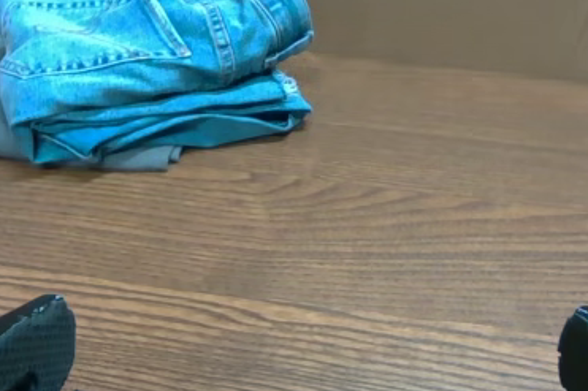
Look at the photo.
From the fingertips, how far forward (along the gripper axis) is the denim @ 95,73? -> around 28.6 centimeters
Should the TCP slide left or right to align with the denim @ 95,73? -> left
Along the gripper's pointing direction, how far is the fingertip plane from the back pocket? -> around 31.7 centimeters
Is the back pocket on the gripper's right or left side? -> left
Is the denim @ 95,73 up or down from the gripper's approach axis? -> down
